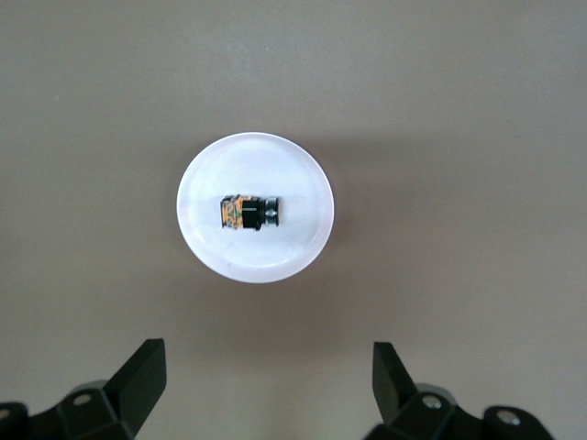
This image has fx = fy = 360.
What's the length of the vector from the surface at column 59, row 307 to the surface at column 456, row 53 (inches)? Use a full sentence.
Answer: Measured point to point, the surface at column 59, row 307 and the surface at column 456, row 53 are 22.9 inches apart.
Say the depth of the surface at column 456, row 53. (in inches) Use a full sentence.
Answer: From where the picture was taken, the surface at column 456, row 53 is about 15.1 inches away.
Given the surface at column 185, row 175 and the surface at column 96, row 348, return the one closer to the camera. Use a full sentence.
Answer: Checking the surface at column 185, row 175 against the surface at column 96, row 348, the one with less depth is the surface at column 185, row 175.
So how far is the surface at column 185, row 175 from the surface at column 451, row 33 (inches)? Use a full sentence.
Answer: In the real scene, the surface at column 185, row 175 and the surface at column 451, row 33 are separated by 13.0 inches, point to point.
